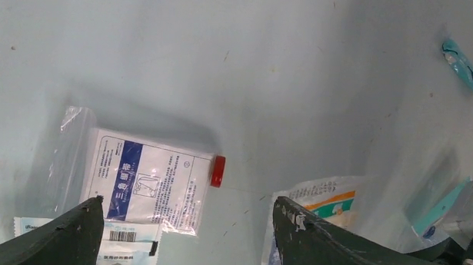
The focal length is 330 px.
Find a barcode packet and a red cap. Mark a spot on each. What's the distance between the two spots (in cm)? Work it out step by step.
Barcode packet: pixel (127, 256), depth ≈ 26.0 cm
Red cap: pixel (220, 160), depth ≈ 26.6 cm
Gap across the image ≈ 10.6 cm
Depth gap = 26.6 − 26.0 = 0.6 cm
Straight-line distance = √(gap across the image² + depth gap²) = √(10.6² + 0.6²) = 10.6 cm
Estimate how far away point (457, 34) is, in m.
0.34
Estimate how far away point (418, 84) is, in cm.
33.2
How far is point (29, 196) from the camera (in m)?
0.24
